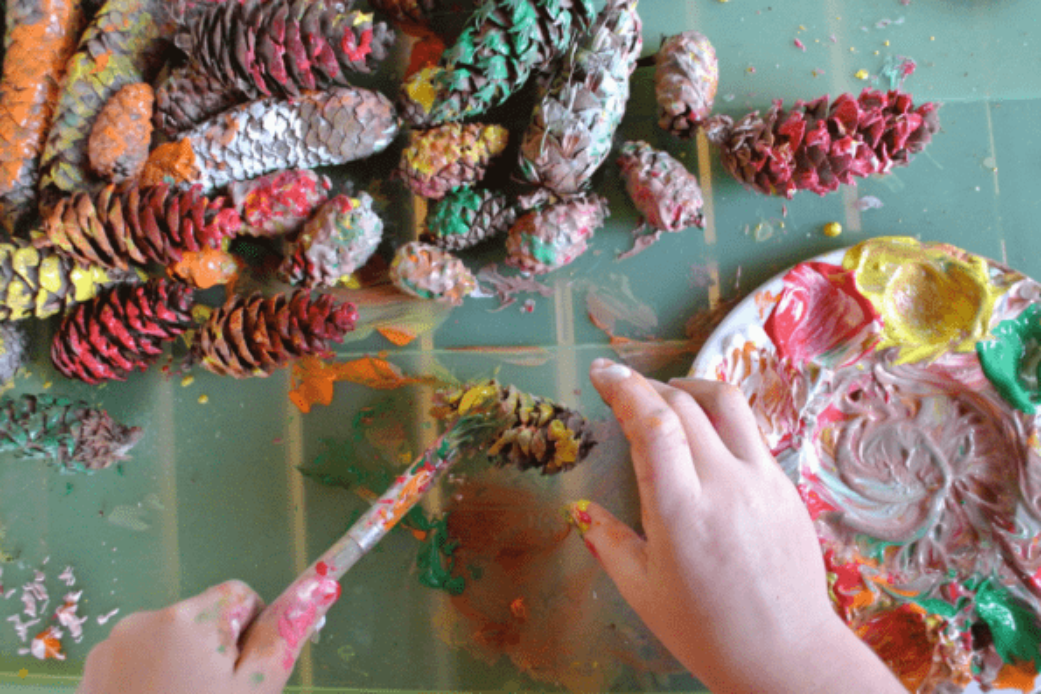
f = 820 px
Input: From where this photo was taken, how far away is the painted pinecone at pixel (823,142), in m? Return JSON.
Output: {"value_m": 0.294}
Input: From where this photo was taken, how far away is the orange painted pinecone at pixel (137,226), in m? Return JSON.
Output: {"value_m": 0.300}
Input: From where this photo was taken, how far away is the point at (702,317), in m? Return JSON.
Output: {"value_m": 0.332}
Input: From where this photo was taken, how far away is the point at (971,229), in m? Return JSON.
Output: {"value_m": 0.330}
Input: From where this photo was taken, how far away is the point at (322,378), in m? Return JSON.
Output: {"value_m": 0.345}
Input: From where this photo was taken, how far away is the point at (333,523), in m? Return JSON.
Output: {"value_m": 0.342}
